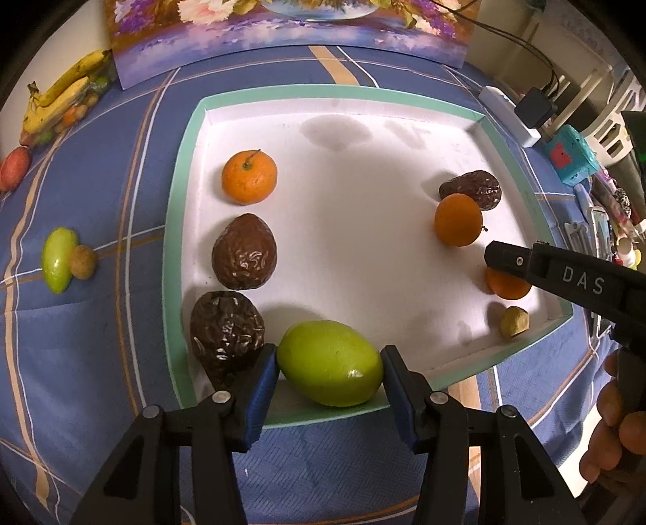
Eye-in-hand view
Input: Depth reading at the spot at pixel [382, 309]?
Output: 141 millimetres
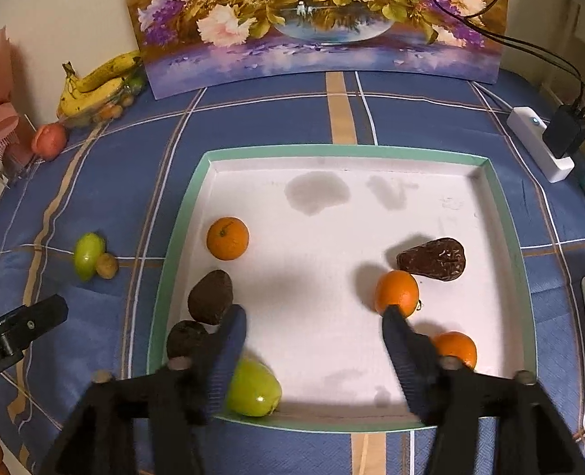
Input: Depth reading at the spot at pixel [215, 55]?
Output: 335 millimetres
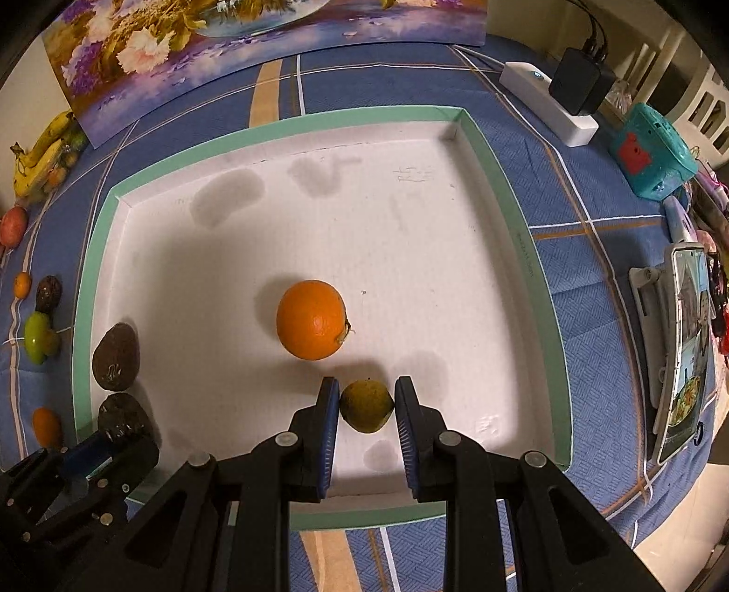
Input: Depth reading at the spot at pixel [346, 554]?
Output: 105 millimetres
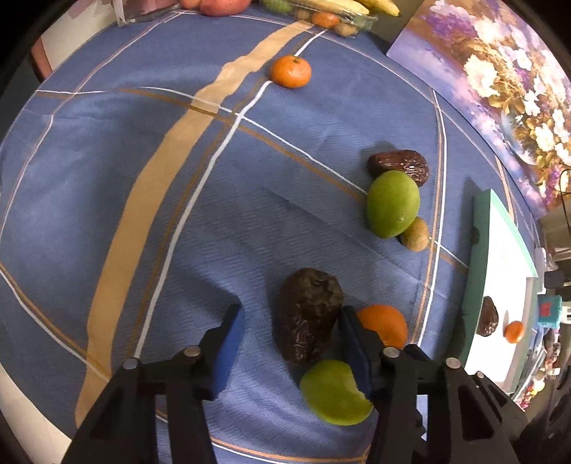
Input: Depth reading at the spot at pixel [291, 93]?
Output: 151 millimetres
